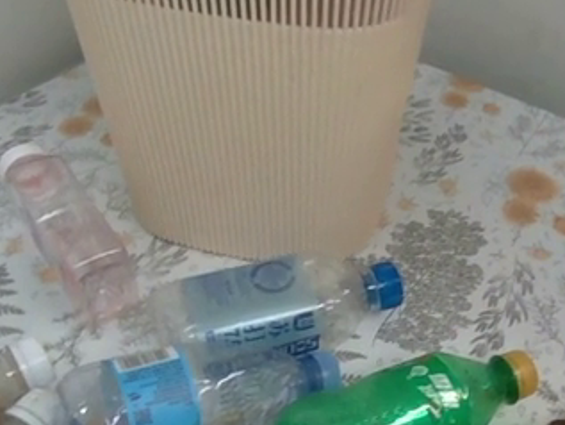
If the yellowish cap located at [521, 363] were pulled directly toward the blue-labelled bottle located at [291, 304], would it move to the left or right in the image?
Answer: Left.
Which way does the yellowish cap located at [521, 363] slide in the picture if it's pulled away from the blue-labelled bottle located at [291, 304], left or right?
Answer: Right.
